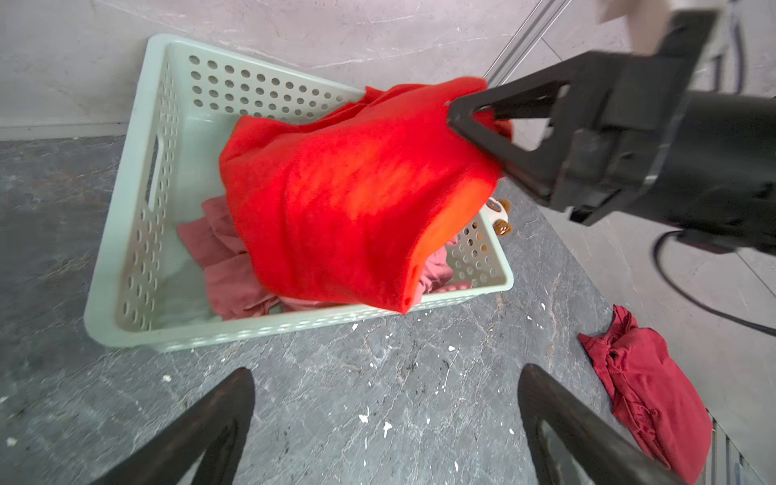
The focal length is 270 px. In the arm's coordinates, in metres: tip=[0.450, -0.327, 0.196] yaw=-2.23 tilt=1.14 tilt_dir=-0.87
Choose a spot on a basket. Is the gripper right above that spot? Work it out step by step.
Basket: at (200, 85)
Spot straight below the gripper: (297, 421)
Gap right in the image ≈ -0.157 m
Gap up in the image ≈ 0.265 m
Image right, in the arm's axes = (cos(yaw), sin(yaw)) = (cos(-2.23), sin(-2.23)) = (-0.612, -0.790)
Image up, in the arm's axes = (-sin(yaw), cos(yaw)) = (0.790, -0.612)
Move = gap right · image right + gap up · image up = -0.157 · (-0.612, -0.790) + 0.265 · (0.790, -0.612) = (0.305, -0.038) m
New position = tip + move = (0.450, -0.327) + (0.305, -0.038) = (0.755, -0.365) m
Distance to move = √(0.305² + (-0.038)²) = 0.307 m
Lined up (within 0.02 m)? 0.307 ≥ 0.02, so no
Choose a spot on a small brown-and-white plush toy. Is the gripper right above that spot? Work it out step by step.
Small brown-and-white plush toy: at (499, 206)
Spot straight below the gripper: (297, 421)
Gap right in the image ≈ 0.265 m
Gap up in the image ≈ 0.276 m
Image right, in the arm's axes = (cos(yaw), sin(yaw)) = (cos(-2.23), sin(-2.23)) = (-0.612, -0.790)
Image up, in the arm's axes = (-sin(yaw), cos(yaw)) = (0.790, -0.612)
Move = gap right · image right + gap up · image up = 0.265 · (-0.612, -0.790) + 0.276 · (0.790, -0.612) = (0.056, -0.378) m
New position = tip + move = (0.450, -0.327) + (0.056, -0.378) = (0.506, -0.705) m
Distance to move = √(0.056² + (-0.378)²) = 0.382 m
Lined up (within 0.02 m)? 0.382 ≥ 0.02, so no
